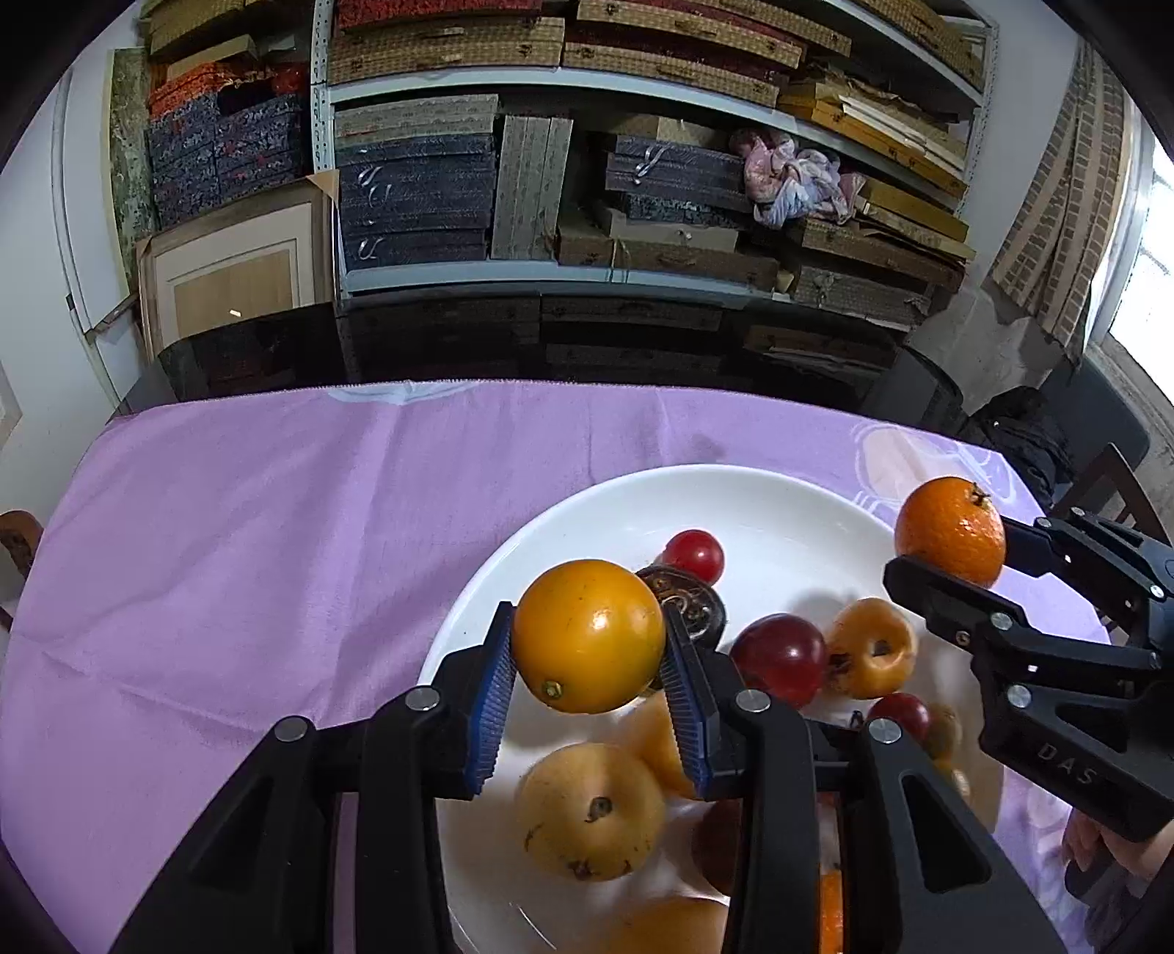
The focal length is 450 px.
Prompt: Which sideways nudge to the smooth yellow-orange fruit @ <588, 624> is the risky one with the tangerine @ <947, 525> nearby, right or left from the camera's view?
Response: right

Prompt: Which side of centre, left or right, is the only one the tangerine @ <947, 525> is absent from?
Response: left

